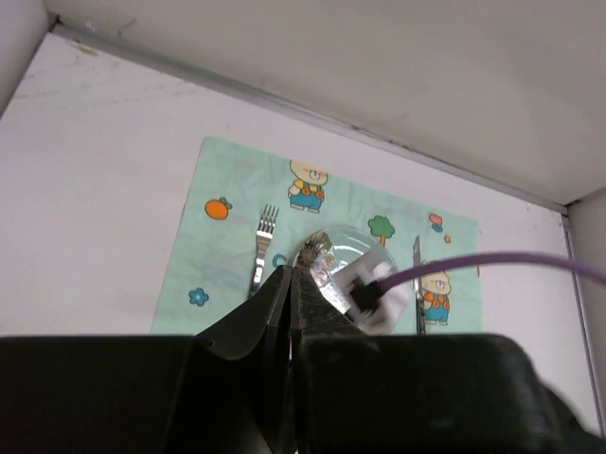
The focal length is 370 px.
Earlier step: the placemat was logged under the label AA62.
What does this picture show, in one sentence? It shows a robot gripper's view of a place setting laid out on a cartoon-patterned mat on a white surface.
Who's farther from the camera here, the surface at (75, 253) or the fork located at (264, 248)? It would be the fork located at (264, 248).
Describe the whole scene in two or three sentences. A light green placemat with cartoon bears, fruit, a flower and a tree lies on a white surface, set with a fork, a clear round dish and a knife. A dark gripper reaches in from the bottom of the view, and a blurry purple cable crosses the right side. Pale walls rise around the surface.
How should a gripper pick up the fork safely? Grip it gently by the handle, keeping clear of the tines.
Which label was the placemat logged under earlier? The placemat was logged under the label AA62.
